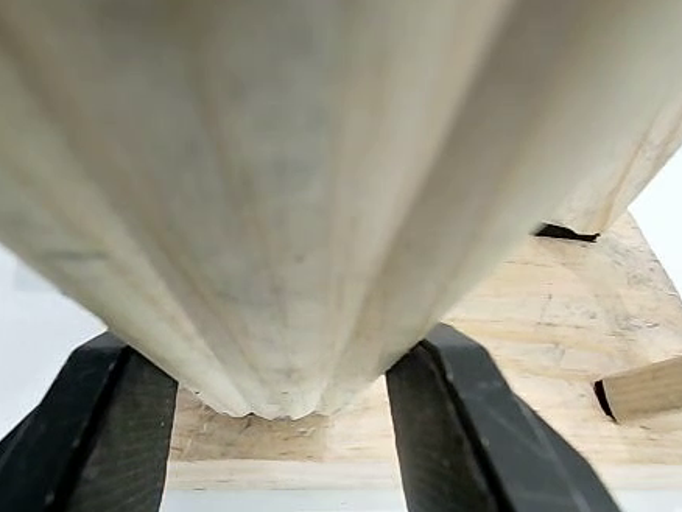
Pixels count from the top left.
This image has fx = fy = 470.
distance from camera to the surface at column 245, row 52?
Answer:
~35 millimeters
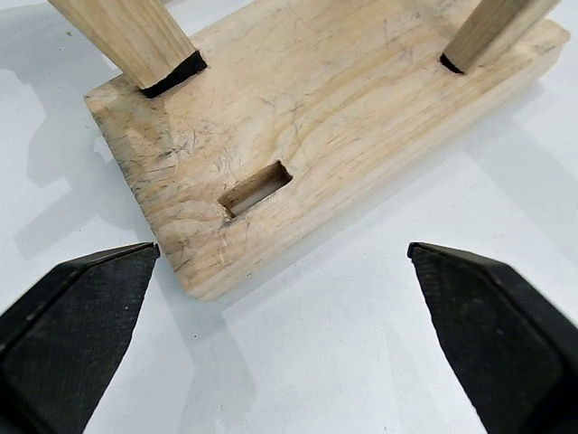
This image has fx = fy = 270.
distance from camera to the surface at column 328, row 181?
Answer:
~126 millimeters
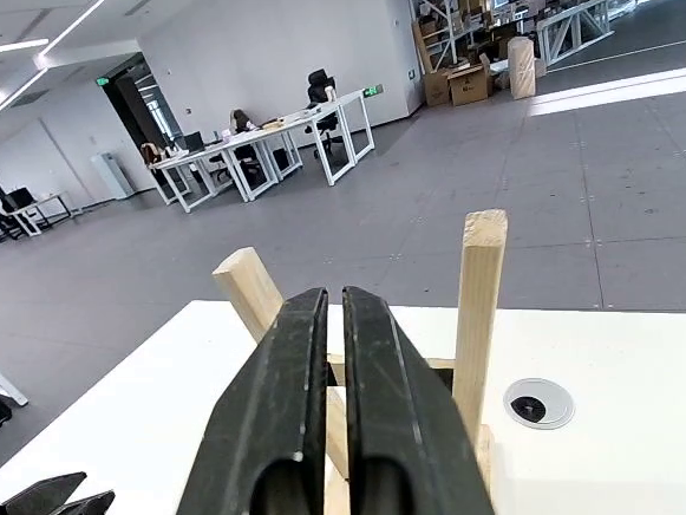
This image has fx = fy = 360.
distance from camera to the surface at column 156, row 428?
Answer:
~477 millimeters
